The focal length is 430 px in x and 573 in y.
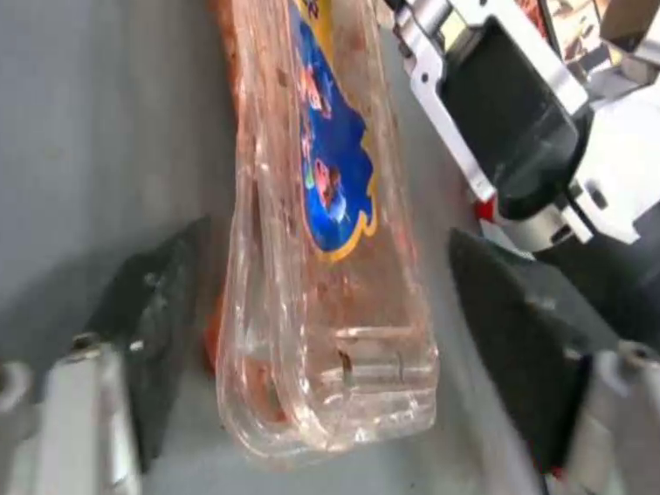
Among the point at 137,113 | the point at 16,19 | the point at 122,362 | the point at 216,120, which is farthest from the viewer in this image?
the point at 216,120

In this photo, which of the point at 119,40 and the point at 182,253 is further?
the point at 119,40

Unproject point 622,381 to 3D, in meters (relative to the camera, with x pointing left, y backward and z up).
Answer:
(-0.049, -0.074, -0.017)

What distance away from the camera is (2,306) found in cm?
8.2

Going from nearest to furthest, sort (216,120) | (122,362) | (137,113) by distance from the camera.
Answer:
(122,362)
(137,113)
(216,120)

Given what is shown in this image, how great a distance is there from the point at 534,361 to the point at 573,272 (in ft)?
0.312

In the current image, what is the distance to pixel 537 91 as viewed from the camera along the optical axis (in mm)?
129

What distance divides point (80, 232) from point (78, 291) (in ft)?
0.038

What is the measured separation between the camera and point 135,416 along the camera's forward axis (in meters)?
0.076

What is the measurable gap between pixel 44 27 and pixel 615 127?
164mm

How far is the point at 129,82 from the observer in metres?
0.123

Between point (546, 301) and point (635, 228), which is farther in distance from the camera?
point (635, 228)

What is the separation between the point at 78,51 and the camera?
0.111 meters

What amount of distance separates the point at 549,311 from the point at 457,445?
187 mm

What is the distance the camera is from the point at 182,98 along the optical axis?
139mm

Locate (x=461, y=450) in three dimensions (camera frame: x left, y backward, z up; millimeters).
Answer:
(-77, -254, -90)

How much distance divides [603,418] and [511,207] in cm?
9.3

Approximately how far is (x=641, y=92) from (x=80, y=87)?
0.540 feet

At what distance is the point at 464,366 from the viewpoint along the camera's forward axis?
0.965ft

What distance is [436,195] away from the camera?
1.122ft

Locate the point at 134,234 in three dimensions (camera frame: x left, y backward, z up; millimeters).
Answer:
(54, -112, 3)

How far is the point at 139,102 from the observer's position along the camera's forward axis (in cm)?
12.4

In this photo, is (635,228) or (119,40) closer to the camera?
(119,40)
